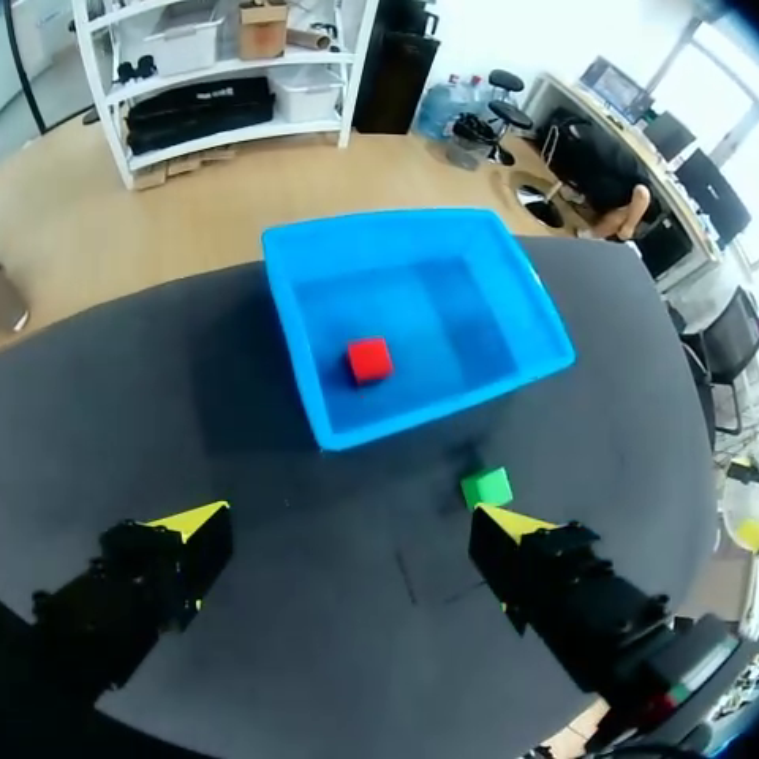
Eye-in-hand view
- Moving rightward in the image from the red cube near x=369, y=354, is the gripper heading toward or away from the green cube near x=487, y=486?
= toward
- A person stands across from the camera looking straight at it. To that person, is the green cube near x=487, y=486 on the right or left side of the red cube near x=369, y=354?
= left
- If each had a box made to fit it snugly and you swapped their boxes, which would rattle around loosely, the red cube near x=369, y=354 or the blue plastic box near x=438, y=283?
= the red cube
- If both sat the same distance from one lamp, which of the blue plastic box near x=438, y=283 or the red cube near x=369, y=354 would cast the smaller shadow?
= the red cube
